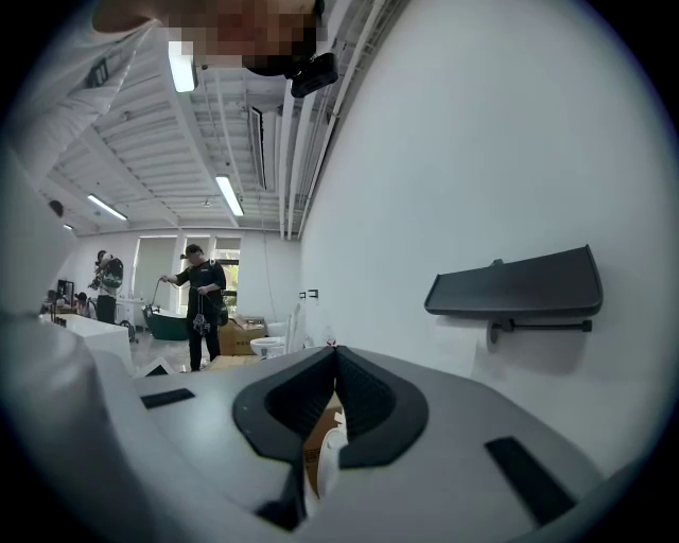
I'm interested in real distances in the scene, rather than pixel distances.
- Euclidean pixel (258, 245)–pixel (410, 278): 364.5 cm
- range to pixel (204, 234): 301.2 cm
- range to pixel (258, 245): 339.8 cm
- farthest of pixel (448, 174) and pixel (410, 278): Pixel (410, 278)
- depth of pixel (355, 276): 83.3 cm
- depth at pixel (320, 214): 171.8 cm
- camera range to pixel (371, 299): 67.1 cm
